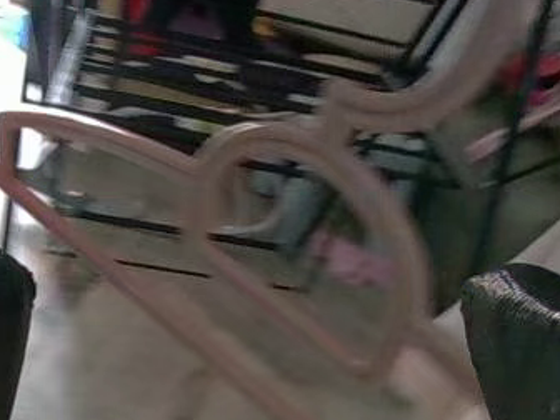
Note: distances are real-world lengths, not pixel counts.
Q: Distance from the spot at pixel 149,29 to the spot at pixel 89,24?
A: Close to 139 mm.
Q: Give the depth of the spot at pixel 149,29 relative to the camera.
A: Roughly 1021 mm from the viewpoint.
Q: Depth to the spot at pixel 7,277, please.
A: About 89 mm.
Q: Which one is closer to the lens, the spot at pixel 89,24 or the spot at pixel 499,350, in this image?
A: The spot at pixel 499,350 is closest.
